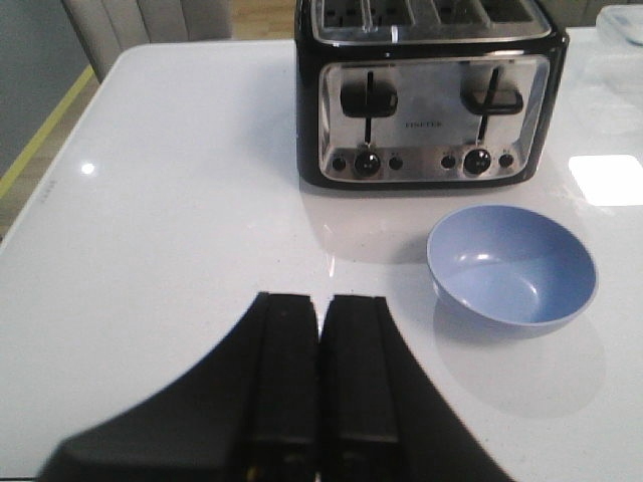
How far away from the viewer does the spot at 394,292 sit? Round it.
46 centimeters.
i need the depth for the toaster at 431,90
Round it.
47 centimeters.
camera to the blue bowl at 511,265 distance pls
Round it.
47 centimeters.
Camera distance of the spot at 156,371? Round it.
41 centimeters.
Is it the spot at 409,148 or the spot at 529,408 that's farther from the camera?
The spot at 409,148.
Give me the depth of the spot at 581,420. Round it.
37 centimeters.
